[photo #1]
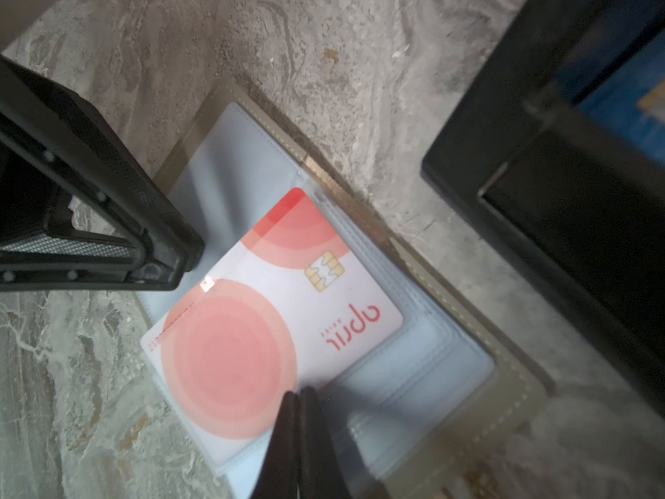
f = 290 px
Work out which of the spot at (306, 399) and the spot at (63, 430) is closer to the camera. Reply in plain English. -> Comparing the spot at (306, 399) with the spot at (63, 430), the nearer to the camera is the spot at (306, 399).
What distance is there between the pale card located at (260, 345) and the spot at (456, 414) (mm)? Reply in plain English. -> The distance of the pale card located at (260, 345) from the spot at (456, 414) is about 63 millimeters.
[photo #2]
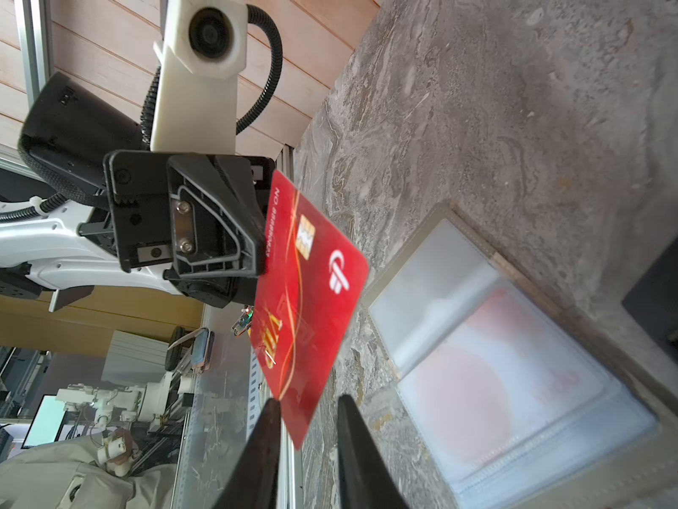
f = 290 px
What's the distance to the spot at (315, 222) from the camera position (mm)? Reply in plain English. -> In camera coordinates, the spot at (315, 222) has a depth of 80 millimeters.
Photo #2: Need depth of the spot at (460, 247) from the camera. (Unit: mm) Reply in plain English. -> Relative to the camera, the spot at (460, 247) sits at a depth of 201 millimeters.
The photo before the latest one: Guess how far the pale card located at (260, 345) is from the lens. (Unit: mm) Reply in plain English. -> The distance between the lens and the pale card located at (260, 345) is 99 millimeters.
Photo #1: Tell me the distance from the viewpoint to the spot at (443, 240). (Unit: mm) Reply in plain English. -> The spot at (443, 240) has a depth from the camera of 101 millimeters.
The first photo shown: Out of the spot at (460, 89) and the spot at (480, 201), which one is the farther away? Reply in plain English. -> Ranking the spot at (460, 89) and the spot at (480, 201) by depth, the farther comes out as the spot at (460, 89).
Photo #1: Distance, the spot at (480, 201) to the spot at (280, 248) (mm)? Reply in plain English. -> distance from the spot at (480, 201) to the spot at (280, 248) is roughly 60 millimeters
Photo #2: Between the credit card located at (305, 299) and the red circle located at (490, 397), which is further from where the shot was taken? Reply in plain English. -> Seen from the camera, of the red circle located at (490, 397) and the credit card located at (305, 299) the further one is the red circle.
